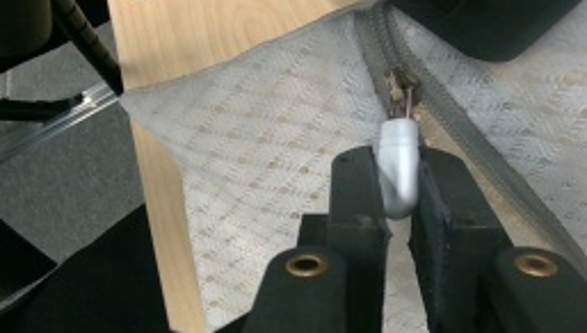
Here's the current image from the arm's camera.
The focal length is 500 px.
Q: How much is the distance from the spot at pixel (165,122) to the spot at pixel (489,23)? Measure in mm.
A: 102
Q: The spot at pixel (441,179) is less than 100 millimetres from camera, true? True or false?
A: true
Q: how far is the spot at pixel (441,179) from the spot at pixel (156,315) in real life
Measure in mm.
A: 222
